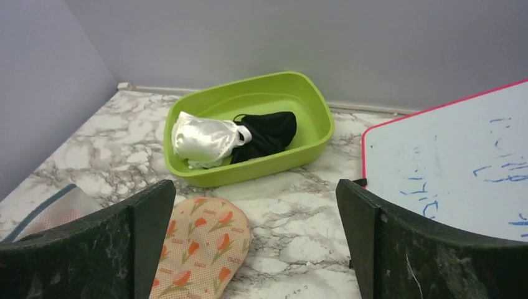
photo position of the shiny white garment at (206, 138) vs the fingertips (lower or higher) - higher
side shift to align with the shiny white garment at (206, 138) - 11.4 cm left
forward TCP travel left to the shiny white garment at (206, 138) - 30.2 cm
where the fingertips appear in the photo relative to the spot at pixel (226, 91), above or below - below
